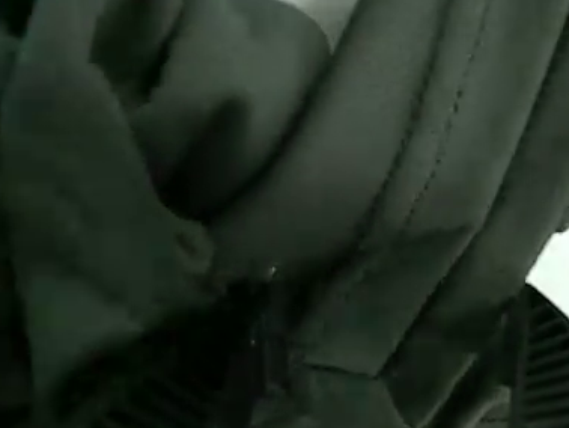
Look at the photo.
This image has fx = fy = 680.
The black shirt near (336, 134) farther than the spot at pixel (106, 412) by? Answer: About 0.029 m.
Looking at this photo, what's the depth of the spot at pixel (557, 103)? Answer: I'd say 0.120 m.
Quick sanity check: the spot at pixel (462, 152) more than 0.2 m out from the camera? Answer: no
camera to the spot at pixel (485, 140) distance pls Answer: Looks like 0.120 m.
